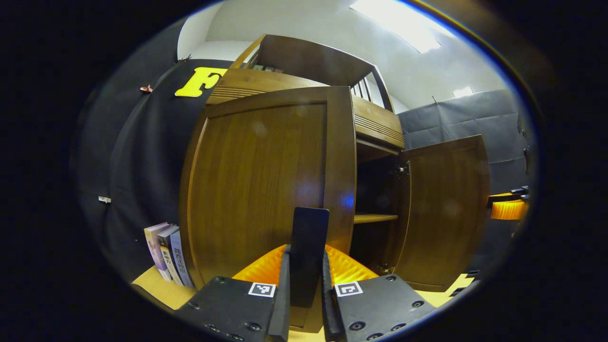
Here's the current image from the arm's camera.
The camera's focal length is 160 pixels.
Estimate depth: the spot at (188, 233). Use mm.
187 millimetres
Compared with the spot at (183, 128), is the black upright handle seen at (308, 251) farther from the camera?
no
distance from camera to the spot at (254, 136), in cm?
19.4 centimetres
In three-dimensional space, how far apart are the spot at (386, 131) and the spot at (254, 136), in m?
0.386 metres
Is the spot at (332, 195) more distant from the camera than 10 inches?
no
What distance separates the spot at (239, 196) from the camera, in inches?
7.1 inches
